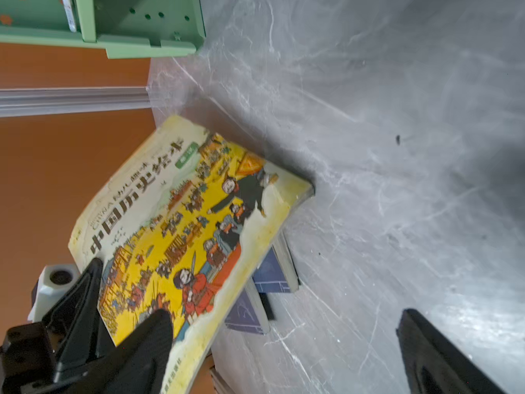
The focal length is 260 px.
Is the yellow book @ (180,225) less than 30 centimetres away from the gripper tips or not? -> yes
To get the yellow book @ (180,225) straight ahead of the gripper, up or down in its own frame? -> down
